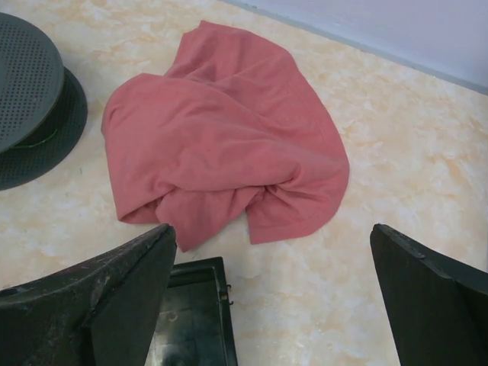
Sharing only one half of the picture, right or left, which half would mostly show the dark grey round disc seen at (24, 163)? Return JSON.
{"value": "left"}
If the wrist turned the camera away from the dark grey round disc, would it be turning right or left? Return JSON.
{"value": "right"}
